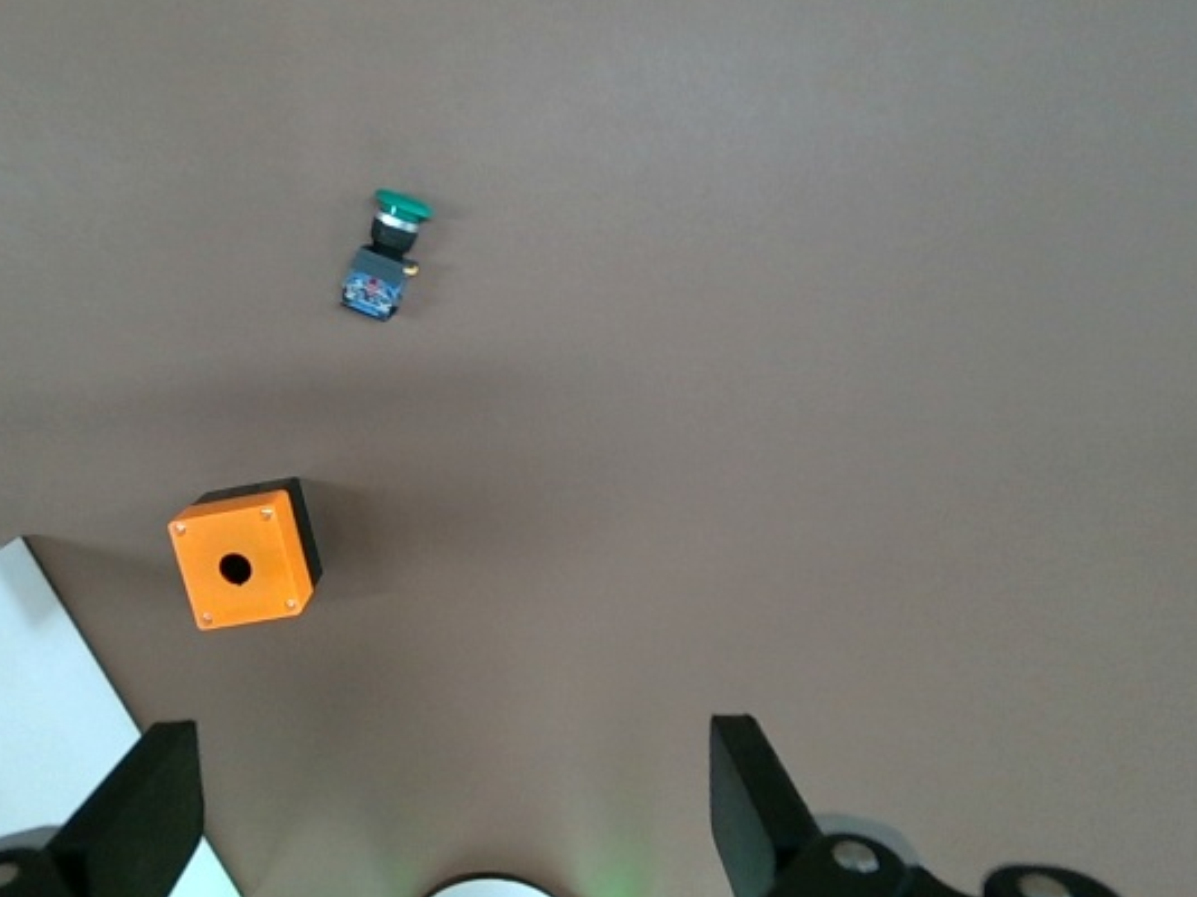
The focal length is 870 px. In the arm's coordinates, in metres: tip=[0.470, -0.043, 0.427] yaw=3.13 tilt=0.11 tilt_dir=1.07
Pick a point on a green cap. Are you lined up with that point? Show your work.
Green cap: pixel (401, 206)
Going straight down, the gripper lands at: (524, 366)
Error right in the image ≈ -0.075 m
Error up in the image ≈ 0.106 m
Image right, in the arm's axes = (cos(yaw), sin(yaw)) = (cos(3.13), sin(3.13)) = (-1.000, 0.012)
Image up, in the arm's axes = (-sin(yaw), cos(yaw)) = (-0.012, -1.000)
Move = error right × image right + error up × image up = -0.075 × (-1.000, 0.012) + 0.106 × (-0.012, -1.000) = (0.074, -0.107) m
New position = tip + move = (0.470, -0.043) + (0.074, -0.107) = (0.544, -0.150) m
Length of the move = √(0.074² + (-0.107)²) = 0.130 m
Lined up (within 0.02 m)? 0.130 ≥ 0.02, so no
